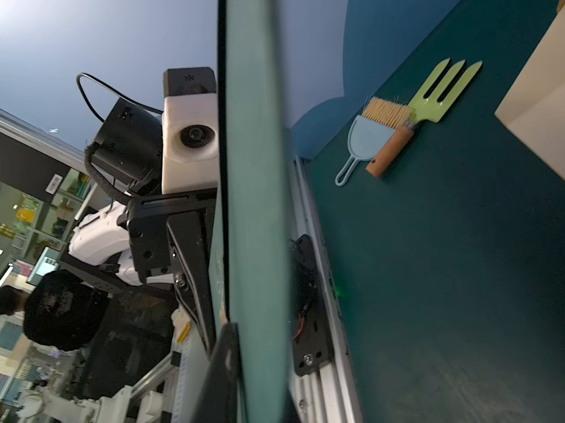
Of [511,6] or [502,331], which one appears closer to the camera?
[502,331]

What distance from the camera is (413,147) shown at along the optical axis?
1.538 ft

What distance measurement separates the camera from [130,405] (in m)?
0.91

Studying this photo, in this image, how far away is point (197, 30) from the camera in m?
0.52

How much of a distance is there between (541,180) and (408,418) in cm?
24.6

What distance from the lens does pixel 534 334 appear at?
0.30 metres

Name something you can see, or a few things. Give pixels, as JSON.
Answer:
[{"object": "envelope", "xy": [253, 197]}]

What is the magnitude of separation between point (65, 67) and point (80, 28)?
0.09 m

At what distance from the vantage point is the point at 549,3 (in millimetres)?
389

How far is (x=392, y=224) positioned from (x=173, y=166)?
1.145 feet

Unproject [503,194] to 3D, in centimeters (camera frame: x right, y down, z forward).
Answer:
(22.0, -2.0, 35.3)

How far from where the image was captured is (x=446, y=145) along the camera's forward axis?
1.404 ft

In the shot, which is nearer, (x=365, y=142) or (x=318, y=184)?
(x=365, y=142)

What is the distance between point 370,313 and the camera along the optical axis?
0.42 meters

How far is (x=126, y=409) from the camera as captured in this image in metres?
0.89

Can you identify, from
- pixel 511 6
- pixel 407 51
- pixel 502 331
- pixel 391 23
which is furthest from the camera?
pixel 407 51

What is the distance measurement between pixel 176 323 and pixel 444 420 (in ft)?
2.47

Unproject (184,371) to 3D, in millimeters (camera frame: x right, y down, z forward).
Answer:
(-244, 354, 763)
